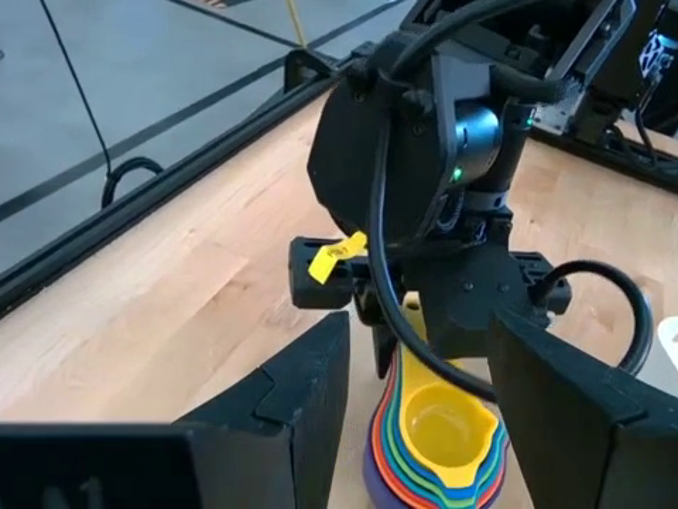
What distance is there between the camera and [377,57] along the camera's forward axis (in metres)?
0.165

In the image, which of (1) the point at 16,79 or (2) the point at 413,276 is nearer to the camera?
(2) the point at 413,276

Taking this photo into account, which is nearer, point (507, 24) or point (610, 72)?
point (507, 24)

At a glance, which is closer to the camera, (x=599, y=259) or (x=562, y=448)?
(x=562, y=448)

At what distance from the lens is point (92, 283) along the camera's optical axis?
0.388 metres

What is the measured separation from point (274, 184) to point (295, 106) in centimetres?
15.7

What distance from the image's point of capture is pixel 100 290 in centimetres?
38.4

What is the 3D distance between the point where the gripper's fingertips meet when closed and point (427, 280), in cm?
11.4

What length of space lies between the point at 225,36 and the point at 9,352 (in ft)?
9.021

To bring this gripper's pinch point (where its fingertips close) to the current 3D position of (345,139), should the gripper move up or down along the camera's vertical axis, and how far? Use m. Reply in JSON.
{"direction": "up", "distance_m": 0.065}

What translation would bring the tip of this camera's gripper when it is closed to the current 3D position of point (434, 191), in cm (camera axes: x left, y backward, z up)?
(-1.5, -5.4, 4.3)

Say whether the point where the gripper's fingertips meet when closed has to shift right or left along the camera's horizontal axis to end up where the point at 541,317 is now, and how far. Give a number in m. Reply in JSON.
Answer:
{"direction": "right", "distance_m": 0.077}

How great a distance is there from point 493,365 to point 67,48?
2.876m

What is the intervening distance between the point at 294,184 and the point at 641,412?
1.544 feet

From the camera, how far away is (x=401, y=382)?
25.0 cm

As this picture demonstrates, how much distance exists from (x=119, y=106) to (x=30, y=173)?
0.499m

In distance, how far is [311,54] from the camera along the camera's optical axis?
659mm

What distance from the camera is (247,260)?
42.3cm

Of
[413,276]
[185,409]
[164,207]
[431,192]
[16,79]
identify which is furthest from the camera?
[16,79]

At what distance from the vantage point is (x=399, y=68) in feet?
0.528

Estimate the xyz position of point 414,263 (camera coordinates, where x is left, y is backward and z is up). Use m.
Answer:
(-0.038, -0.227, -0.005)

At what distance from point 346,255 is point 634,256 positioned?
402 millimetres

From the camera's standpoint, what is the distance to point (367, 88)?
168 mm

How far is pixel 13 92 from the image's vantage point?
2.135 m

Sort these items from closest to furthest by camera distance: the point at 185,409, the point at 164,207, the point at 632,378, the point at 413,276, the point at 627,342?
the point at 632,378 < the point at 413,276 < the point at 185,409 < the point at 627,342 < the point at 164,207

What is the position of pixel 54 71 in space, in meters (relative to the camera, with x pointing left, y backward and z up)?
(1.355, -2.301, 0.875)

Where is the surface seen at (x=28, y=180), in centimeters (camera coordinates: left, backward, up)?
(112.0, -175.1, 26.9)
